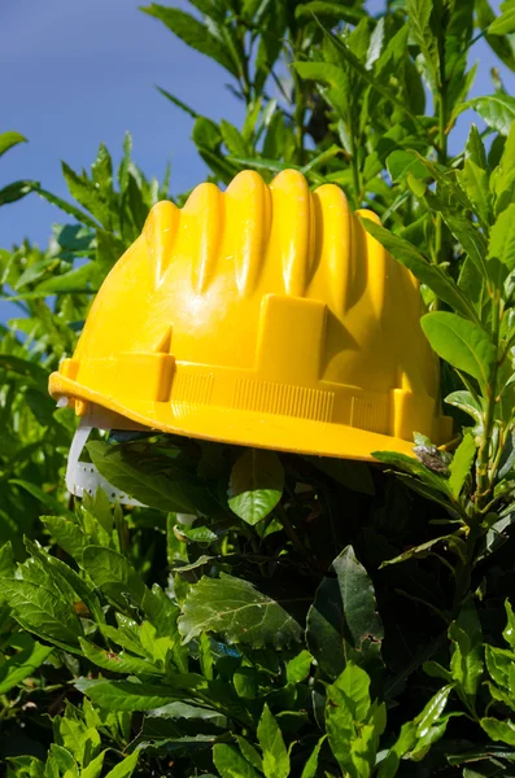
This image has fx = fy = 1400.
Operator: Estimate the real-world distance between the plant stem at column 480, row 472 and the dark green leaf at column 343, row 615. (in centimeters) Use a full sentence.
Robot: Taking depth into account, the plant stem at column 480, row 472 and the dark green leaf at column 343, row 615 are 12.7 cm apart.
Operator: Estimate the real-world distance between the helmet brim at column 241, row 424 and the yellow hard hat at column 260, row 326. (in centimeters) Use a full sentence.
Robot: Taking depth into account, the helmet brim at column 241, row 424 and the yellow hard hat at column 260, row 326 are 7.3 cm apart.
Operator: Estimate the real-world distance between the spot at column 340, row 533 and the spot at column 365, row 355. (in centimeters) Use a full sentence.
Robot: Taking depth into account, the spot at column 340, row 533 and the spot at column 365, row 355 are 12.6 cm apart.
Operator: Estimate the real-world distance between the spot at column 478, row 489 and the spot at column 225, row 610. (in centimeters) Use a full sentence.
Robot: Taking depth into account, the spot at column 478, row 489 and the spot at column 225, row 610 are 18.1 cm apart.
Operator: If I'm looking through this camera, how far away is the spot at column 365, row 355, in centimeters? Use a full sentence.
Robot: The spot at column 365, row 355 sits 98.9 cm from the camera.
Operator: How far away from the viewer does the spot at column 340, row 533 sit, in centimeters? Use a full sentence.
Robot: The estimated depth of the spot at column 340, row 533 from the camera is 98.2 cm.
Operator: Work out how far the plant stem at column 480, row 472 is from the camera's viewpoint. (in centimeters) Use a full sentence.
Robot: The plant stem at column 480, row 472 lies at roughly 90.0 cm from the camera.
